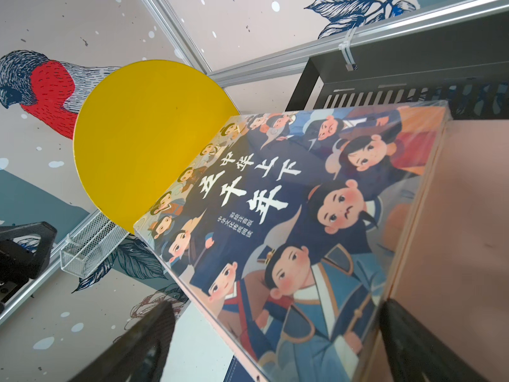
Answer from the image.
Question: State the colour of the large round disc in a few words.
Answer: Bright yellow

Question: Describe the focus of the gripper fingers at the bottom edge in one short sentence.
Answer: The gripper fingers at the bottom edge are blurry and out of focus.

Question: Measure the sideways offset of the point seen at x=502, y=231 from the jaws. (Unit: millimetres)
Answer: 114 right

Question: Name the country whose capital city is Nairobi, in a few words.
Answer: Kenya

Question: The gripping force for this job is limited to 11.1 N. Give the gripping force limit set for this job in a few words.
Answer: 11.1 N

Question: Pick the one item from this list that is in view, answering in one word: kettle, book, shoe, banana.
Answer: Book

